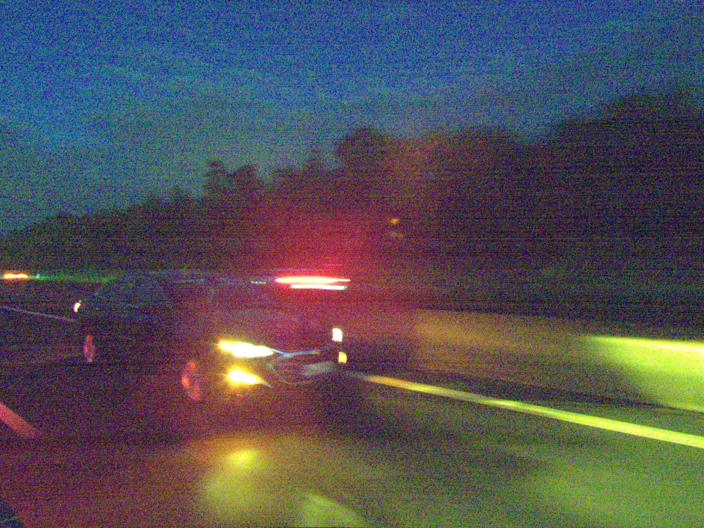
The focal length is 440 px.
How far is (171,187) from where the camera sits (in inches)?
2706

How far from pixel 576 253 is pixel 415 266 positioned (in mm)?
10583

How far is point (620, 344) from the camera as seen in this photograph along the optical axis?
535 cm

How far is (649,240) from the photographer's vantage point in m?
24.8

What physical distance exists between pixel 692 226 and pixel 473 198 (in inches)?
490

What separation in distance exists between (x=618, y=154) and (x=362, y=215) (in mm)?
18650

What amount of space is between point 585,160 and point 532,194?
4.78 m

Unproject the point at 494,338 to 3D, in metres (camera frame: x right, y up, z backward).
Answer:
(1.96, -0.99, -6.23)

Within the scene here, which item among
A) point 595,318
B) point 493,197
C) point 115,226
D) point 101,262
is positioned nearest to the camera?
point 595,318

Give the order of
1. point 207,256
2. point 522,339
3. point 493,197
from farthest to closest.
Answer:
point 207,256
point 493,197
point 522,339

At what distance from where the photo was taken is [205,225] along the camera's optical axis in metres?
51.4

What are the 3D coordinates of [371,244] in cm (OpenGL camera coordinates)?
(156, 155, -3627)

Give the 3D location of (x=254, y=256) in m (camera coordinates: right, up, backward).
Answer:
(-9.85, 0.76, -43.40)

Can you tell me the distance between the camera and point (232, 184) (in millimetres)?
59989

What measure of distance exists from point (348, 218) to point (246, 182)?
2151cm

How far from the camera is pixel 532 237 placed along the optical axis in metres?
29.0

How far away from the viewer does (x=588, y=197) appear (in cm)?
2618

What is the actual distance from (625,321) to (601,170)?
2803 cm

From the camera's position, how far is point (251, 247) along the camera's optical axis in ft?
141

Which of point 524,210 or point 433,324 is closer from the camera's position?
point 433,324

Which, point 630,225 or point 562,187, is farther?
point 562,187

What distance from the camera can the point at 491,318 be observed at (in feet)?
20.6

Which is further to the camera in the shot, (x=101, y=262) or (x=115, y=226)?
(x=101, y=262)
